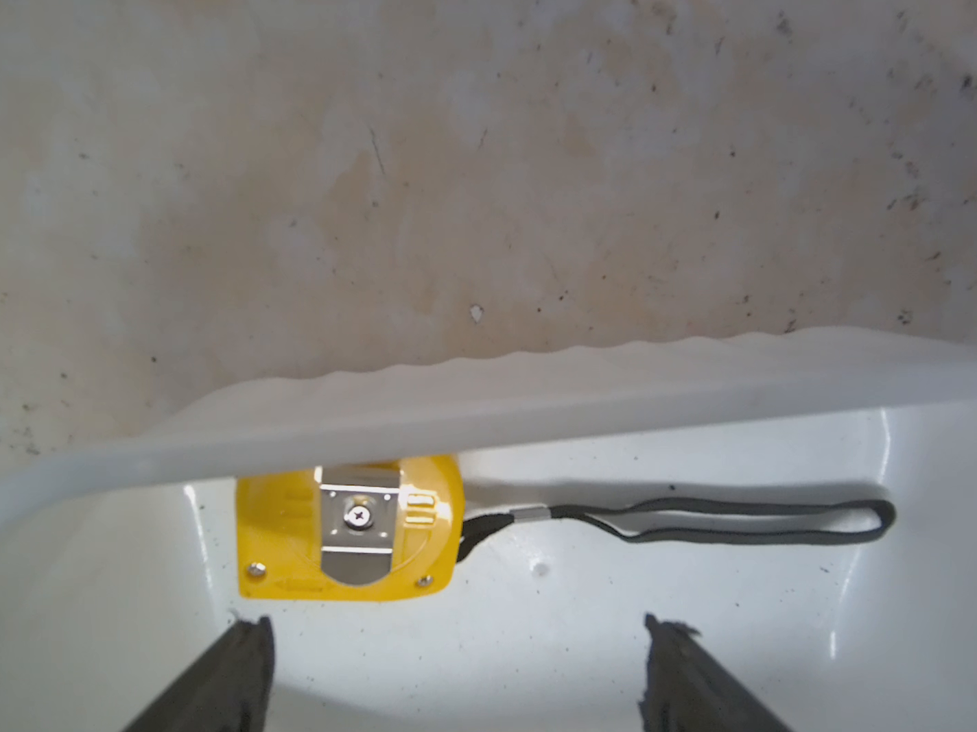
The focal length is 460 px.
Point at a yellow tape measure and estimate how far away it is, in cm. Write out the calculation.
Position in the image: (344, 534)
Edges: (238, 545), (460, 523)
Span in the image = sqrt((460 - 238)^2 + (545 - 523)^2) = 223 px
Actual span: about 5.4 cm
Distance = focal length * actual span / span in the image = 460 * 5.4 / 223 = 11.1 cm
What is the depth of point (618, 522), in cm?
14.2
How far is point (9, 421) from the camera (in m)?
0.124
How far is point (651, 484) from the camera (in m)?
0.139
